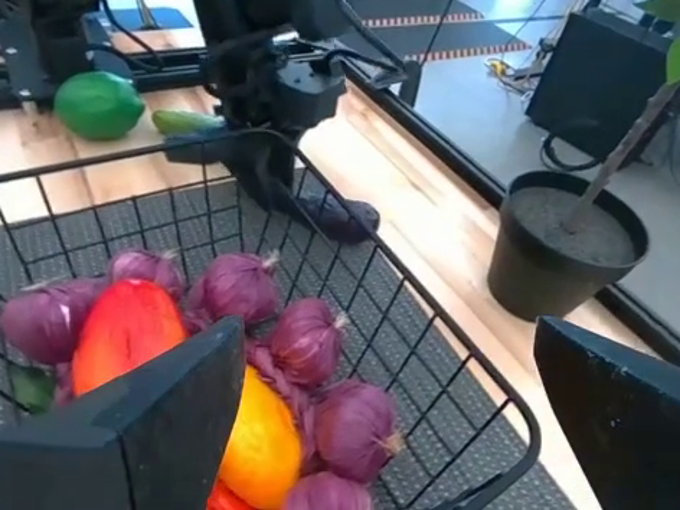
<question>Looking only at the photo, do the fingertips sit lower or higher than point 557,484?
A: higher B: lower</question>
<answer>A</answer>
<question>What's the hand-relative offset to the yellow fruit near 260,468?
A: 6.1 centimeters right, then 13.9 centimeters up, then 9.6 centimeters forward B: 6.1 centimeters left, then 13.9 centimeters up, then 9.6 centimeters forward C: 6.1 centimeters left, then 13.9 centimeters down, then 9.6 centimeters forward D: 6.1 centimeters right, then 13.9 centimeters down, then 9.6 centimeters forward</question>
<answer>C</answer>
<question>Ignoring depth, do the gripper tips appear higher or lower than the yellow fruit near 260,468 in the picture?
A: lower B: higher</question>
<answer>B</answer>
